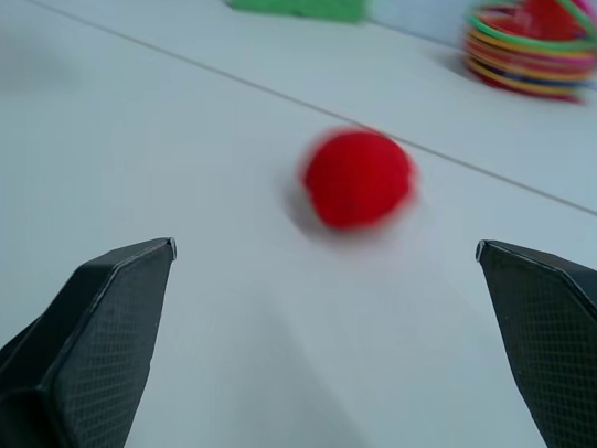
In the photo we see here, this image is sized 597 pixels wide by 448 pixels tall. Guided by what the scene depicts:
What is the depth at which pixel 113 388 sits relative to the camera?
6.9 centimetres

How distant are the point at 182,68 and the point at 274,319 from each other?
0.284 meters

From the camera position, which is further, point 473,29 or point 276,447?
point 473,29

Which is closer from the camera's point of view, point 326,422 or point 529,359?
point 529,359

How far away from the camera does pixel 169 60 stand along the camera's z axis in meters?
0.389

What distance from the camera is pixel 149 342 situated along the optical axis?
87mm

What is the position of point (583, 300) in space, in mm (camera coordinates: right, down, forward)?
(44, 12, 67)

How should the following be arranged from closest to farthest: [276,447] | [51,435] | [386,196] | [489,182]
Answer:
[51,435]
[276,447]
[386,196]
[489,182]

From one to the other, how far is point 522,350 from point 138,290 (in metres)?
0.073

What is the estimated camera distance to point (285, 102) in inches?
13.75

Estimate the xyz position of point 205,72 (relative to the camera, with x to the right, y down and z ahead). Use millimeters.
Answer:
(-81, -133, 382)

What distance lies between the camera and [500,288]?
0.307ft

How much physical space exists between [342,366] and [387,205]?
0.080 metres

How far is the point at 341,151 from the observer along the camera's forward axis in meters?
0.207

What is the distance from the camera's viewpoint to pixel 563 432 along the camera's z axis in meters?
0.070

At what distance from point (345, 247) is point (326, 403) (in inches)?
3.52

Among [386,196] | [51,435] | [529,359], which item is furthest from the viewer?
[386,196]

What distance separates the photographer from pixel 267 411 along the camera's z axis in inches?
5.42

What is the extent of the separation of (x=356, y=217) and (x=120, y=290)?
143 mm

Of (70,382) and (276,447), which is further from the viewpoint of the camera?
(276,447)

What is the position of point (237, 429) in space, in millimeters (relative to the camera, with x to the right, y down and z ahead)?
(-18, 62, 131)

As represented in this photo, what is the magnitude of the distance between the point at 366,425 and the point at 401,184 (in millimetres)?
109

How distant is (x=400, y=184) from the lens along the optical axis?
0.204 metres
